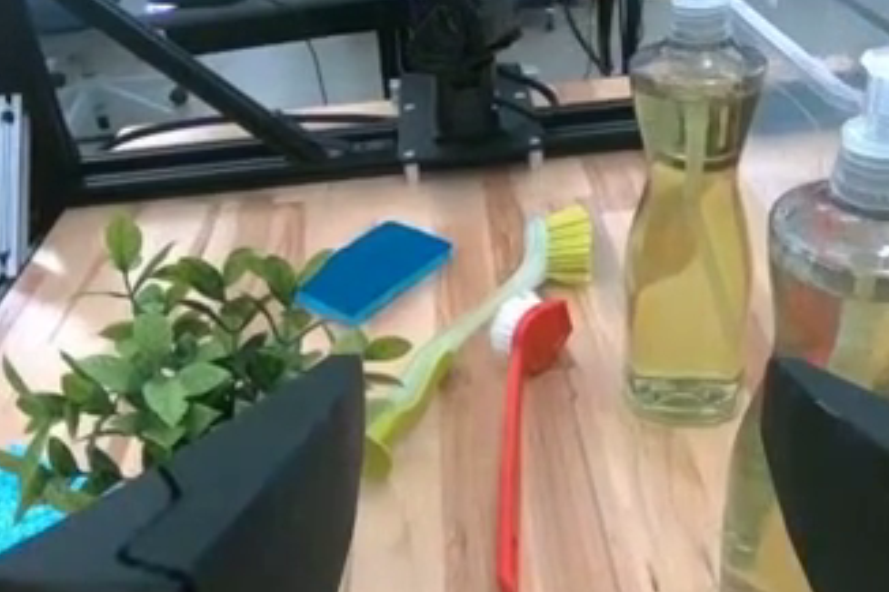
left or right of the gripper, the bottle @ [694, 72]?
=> Right.
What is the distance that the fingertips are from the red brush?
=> 16.5 in.
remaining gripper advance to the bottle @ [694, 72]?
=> 11.4 in.
